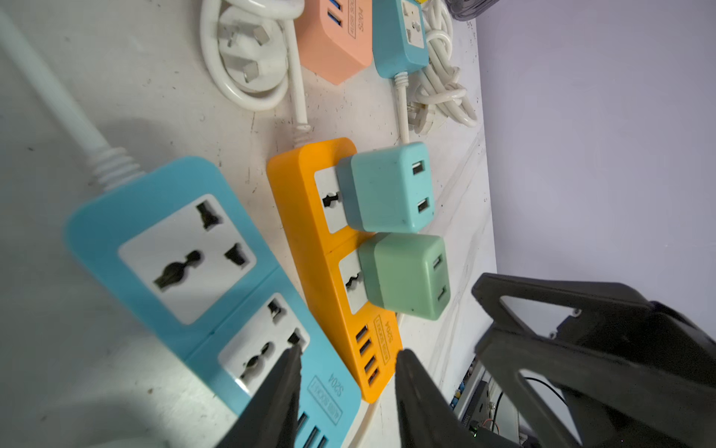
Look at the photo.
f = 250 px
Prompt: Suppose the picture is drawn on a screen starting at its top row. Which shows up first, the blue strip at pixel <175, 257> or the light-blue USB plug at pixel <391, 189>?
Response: the light-blue USB plug

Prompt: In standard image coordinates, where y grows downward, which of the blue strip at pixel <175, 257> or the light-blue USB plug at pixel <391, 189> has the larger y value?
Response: the blue strip

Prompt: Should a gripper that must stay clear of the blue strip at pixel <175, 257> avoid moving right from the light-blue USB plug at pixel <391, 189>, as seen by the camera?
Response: no

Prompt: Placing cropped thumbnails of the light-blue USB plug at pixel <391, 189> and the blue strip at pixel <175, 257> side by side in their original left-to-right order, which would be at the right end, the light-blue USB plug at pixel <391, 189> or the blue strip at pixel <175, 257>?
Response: the light-blue USB plug

